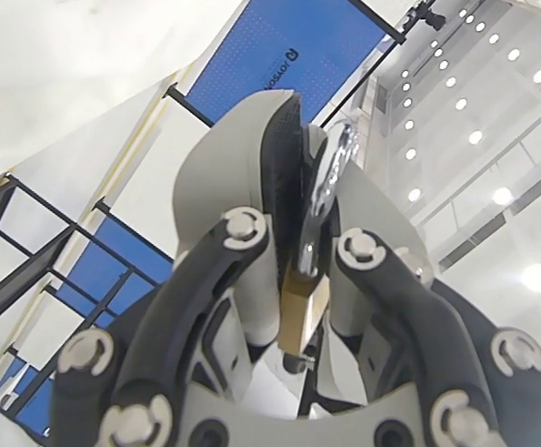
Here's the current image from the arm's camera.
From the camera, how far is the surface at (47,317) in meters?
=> Approximately 6.26 m.
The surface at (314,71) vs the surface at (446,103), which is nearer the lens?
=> Should be the surface at (314,71).
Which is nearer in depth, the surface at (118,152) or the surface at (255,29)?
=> The nearer one is the surface at (255,29).
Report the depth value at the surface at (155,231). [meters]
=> It's 4.95 m away.
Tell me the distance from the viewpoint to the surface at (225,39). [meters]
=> It's 3.40 m away.
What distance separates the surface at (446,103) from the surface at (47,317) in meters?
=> Roughly 10.07 m in a straight line.
